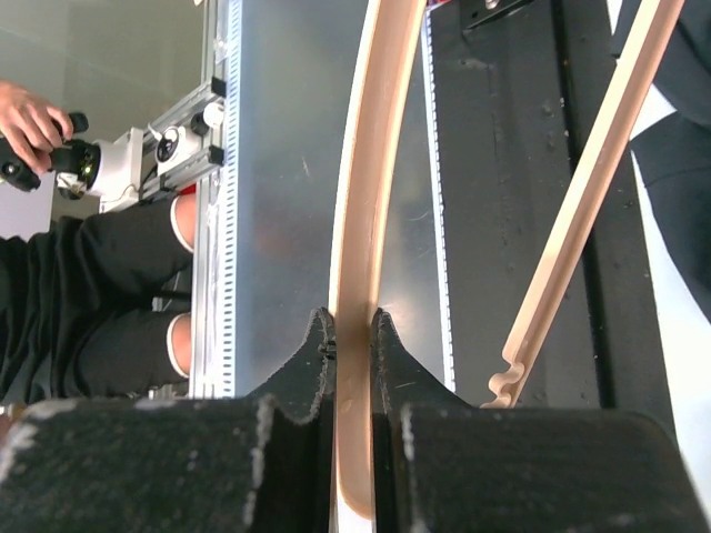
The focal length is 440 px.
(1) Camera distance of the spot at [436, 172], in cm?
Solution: Estimated at 43.0 centimetres.
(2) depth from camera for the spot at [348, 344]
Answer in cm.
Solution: About 10.9 centimetres.
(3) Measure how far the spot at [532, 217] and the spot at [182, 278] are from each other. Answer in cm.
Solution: About 84.8 centimetres apart.
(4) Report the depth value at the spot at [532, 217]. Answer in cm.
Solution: It's 36.4 centimetres away.
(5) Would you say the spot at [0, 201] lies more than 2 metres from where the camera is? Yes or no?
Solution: No.
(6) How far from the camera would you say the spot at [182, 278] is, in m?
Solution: Looks like 1.002 metres.
